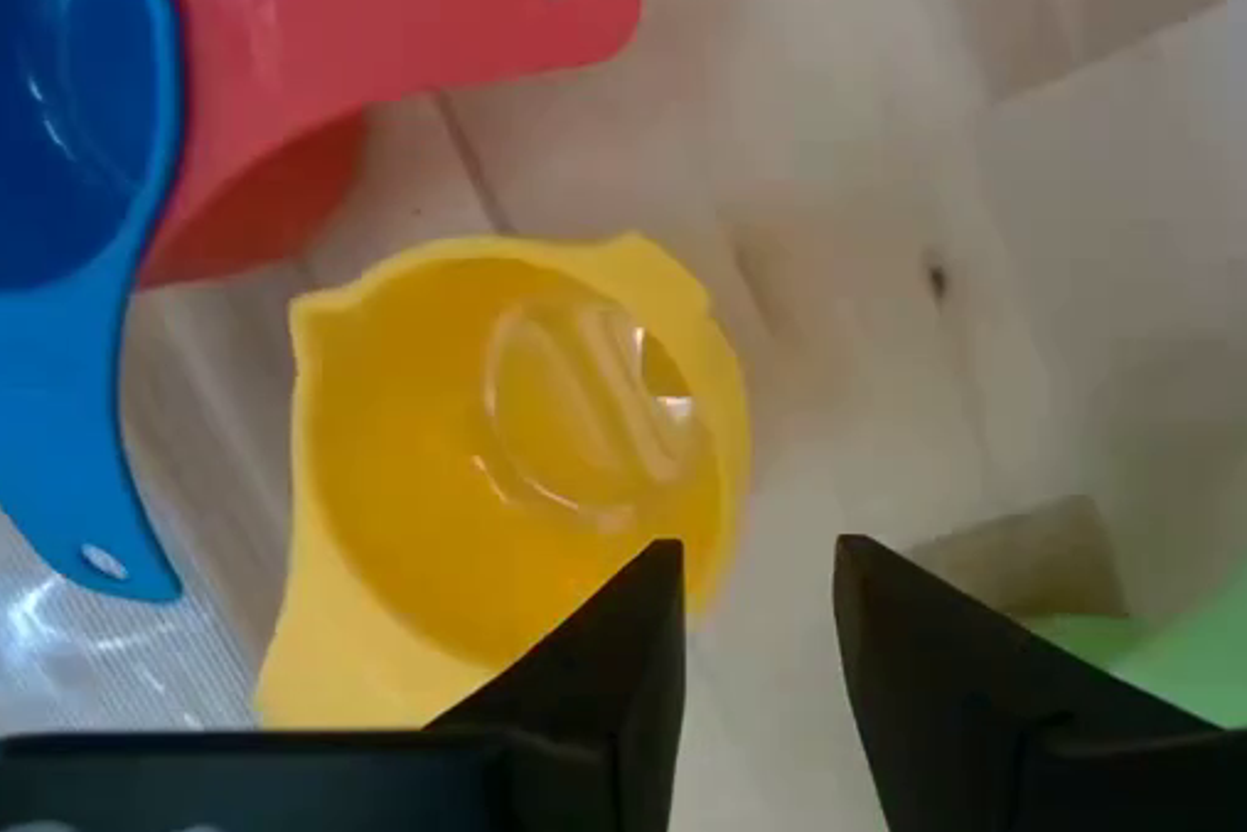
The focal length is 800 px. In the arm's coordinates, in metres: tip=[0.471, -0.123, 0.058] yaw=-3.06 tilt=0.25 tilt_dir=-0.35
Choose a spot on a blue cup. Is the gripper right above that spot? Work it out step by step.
Blue cup: pixel (13, 230)
Where the gripper would land: (798, 460)
Offset right in the picture ≈ -0.141 m
Offset up in the picture ≈ 0.046 m
Picture right, in the arm's axes = (cos(yaw), sin(yaw)) = (cos(-3.06), sin(-3.06)) = (-0.997, -0.082)
Picture up, in the arm's axes = (-sin(yaw), cos(yaw)) = (0.082, -0.997)
Move = offset right × picture right + offset up × picture up = -0.141 × (-0.997, -0.082) + 0.046 × (0.082, -0.997) = (0.144, -0.034) m
Goal = tip + move = (0.471, -0.123) + (0.144, -0.034) = (0.615, -0.157) m
Distance to move = √(0.144² + (-0.034)²) = 0.148 m
Lined up (within 0.02 m)? 0.148 ≥ 0.02, so no
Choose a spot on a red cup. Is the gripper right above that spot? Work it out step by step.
Red cup: pixel (382, 82)
Where the gripper would land: (798, 460)
Offset right in the picture ≈ -0.056 m
Offset up in the picture ≈ 0.066 m
Picture right, in the arm's axes = (cos(yaw), sin(yaw)) = (cos(-3.06), sin(-3.06)) = (-0.997, -0.082)
Picture up, in the arm's axes = (-sin(yaw), cos(yaw)) = (0.082, -0.997)
Move = offset right × picture right + offset up × picture up = -0.056 × (-0.997, -0.082) + 0.066 × (0.082, -0.997) = (0.061, -0.061) m
Goal = tip + move = (0.471, -0.123) + (0.061, -0.061) = (0.532, -0.184) m
Distance to move = √(0.061² + (-0.061)²) = 0.086 m
Lined up (within 0.02 m)? 0.086 ≥ 0.02, so no
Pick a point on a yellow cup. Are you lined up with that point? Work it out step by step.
Yellow cup: pixel (505, 476)
Where the gripper would land: (798, 460)
Offset right in the picture ≈ -0.062 m
Offset up in the picture ≈ -0.005 m
Picture right, in the arm's axes = (cos(yaw), sin(yaw)) = (cos(-3.06), sin(-3.06)) = (-0.997, -0.082)
Picture up, in the arm's axes = (-sin(yaw), cos(yaw)) = (0.082, -0.997)
Move = offset right × picture right + offset up × picture up = -0.062 × (-0.997, -0.082) + (-0.005) × (0.082, -0.997) = (0.061, 0.010) m
Goal = tip + move = (0.471, -0.123) + (0.061, 0.010) = (0.532, -0.113) m
Distance to move = √(0.061² + 0.010²) = 0.062 m
Lined up (within 0.02 m)? 0.062 ≥ 0.02, so no
